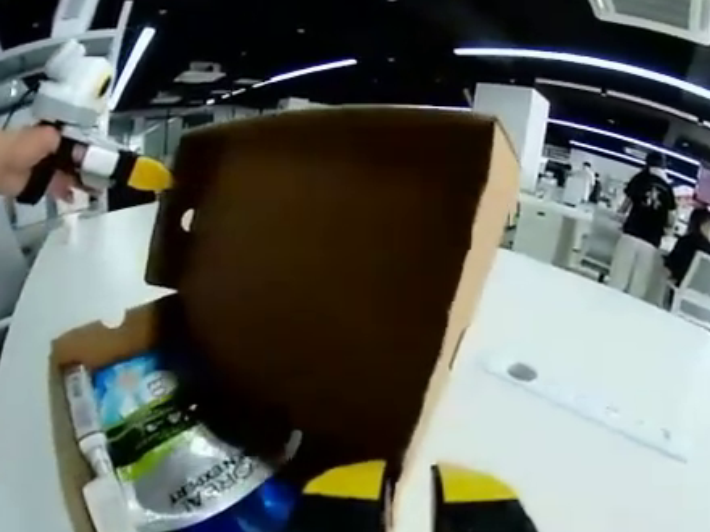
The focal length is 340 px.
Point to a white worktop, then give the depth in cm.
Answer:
[652, 502], 15.8 cm

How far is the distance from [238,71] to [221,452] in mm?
6785

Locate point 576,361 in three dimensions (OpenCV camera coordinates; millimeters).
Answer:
(310, 131, 390)

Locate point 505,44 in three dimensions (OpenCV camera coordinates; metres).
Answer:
(1.643, -2.741, 3.151)

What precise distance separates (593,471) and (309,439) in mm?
259

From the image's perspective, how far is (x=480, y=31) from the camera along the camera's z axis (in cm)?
305.2

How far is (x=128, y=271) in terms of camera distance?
0.598 metres

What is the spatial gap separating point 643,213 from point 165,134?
7206mm

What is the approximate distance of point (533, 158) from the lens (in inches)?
197.24

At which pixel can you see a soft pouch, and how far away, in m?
[178, 447], 0.175 m

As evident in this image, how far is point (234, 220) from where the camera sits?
24.9cm

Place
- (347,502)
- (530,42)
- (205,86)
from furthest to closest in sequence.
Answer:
(205,86) → (530,42) → (347,502)

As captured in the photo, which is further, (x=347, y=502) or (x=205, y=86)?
(x=205, y=86)

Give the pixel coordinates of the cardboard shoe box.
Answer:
(329,244)

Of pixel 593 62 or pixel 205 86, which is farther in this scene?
pixel 205 86

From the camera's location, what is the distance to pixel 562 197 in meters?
4.382

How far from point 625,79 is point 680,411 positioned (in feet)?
16.373

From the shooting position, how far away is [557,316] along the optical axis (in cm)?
53.0

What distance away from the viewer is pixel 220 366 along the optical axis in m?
0.258

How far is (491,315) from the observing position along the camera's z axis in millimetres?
517
